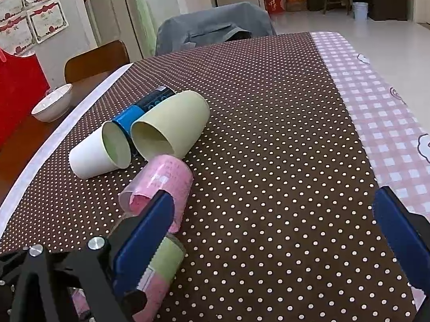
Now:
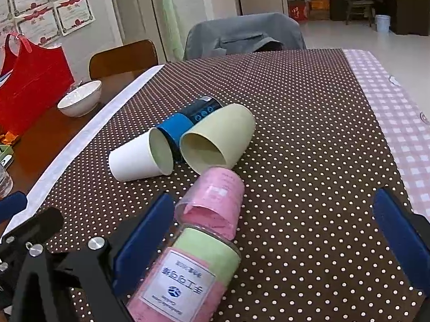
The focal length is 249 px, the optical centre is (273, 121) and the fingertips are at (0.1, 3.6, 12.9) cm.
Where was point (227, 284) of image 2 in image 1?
[167, 278]
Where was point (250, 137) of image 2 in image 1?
[204, 124]
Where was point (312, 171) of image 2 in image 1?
[268, 154]
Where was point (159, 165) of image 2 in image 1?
[114, 159]
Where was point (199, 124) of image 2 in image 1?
[148, 113]
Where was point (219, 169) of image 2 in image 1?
[164, 156]
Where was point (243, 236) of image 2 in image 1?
[192, 227]
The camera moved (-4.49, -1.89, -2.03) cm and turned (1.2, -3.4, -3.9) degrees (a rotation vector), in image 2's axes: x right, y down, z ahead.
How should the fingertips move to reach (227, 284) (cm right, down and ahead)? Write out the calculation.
Match in image 1: (167, 278)
Lens distortion: too large to triangulate
Estimated depth: about 18.4 cm
Right of the camera: about -4.1 cm
Down from the camera: about 14.6 cm
Offset = (right, down, depth) - fingertips = (-4.1, 14.6, 18.4) - (0.1, 3.6, 12.9) = (-4.2, 11.0, 5.5) cm
Between the fingers? no
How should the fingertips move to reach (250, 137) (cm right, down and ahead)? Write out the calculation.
Match in image 1: (204, 124)
Lens distortion: too large to triangulate
Estimated depth: about 36.3 cm
Right of the camera = (x - centre x) * depth / focal length = (250 - 273) * 36.3 / 249 = -3.4 cm
Down from the camera = (y - centre y) * depth / focal length = (137 - 121) * 36.3 / 249 = 2.3 cm
Offset = (right, down, depth) - fingertips = (-3.4, 2.3, 36.3) - (0.1, 3.6, 12.9) = (-3.5, -1.3, 23.4) cm
Between the fingers? no
